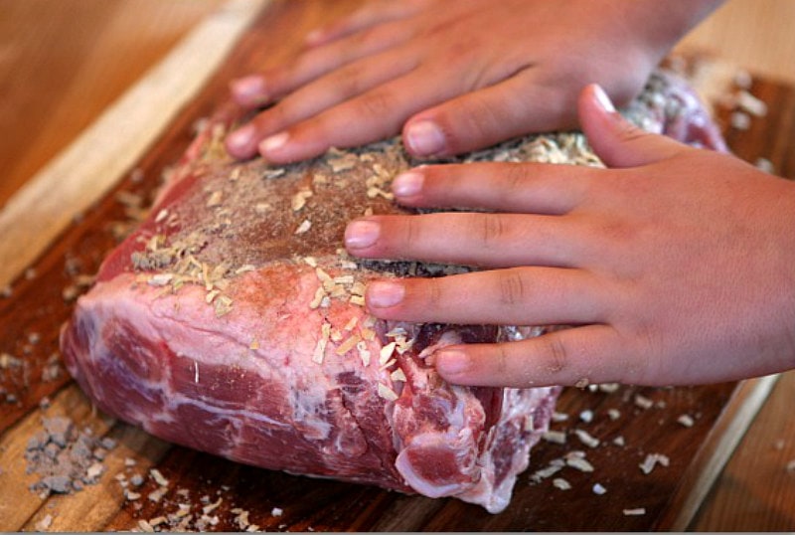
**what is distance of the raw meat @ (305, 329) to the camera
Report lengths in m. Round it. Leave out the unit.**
0.46

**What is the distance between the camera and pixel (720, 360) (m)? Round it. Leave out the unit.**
0.45

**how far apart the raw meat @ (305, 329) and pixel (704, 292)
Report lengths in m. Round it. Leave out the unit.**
0.12

